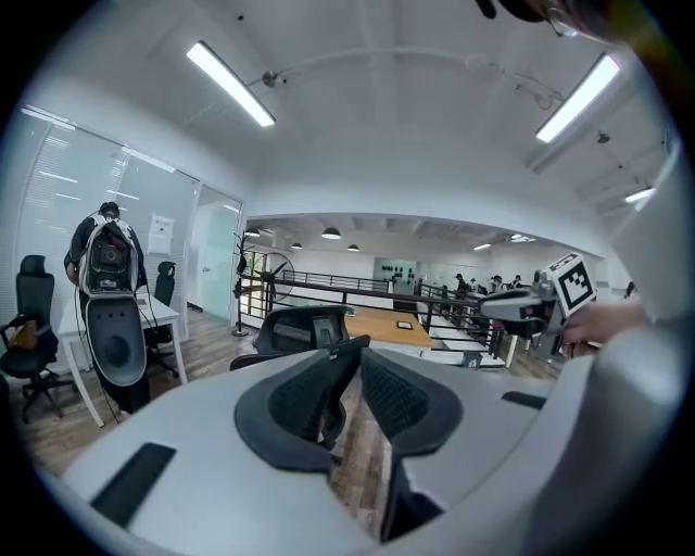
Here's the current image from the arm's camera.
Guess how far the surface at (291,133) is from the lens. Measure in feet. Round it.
Around 7 ft.
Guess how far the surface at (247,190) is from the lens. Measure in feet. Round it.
Around 9 ft.
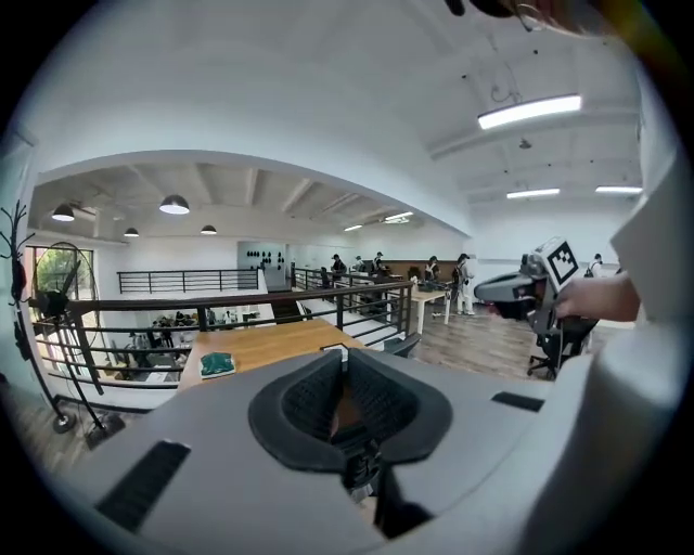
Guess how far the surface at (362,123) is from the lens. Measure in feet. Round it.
Around 6 ft.
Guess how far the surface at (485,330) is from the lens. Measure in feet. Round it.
Around 9 ft.
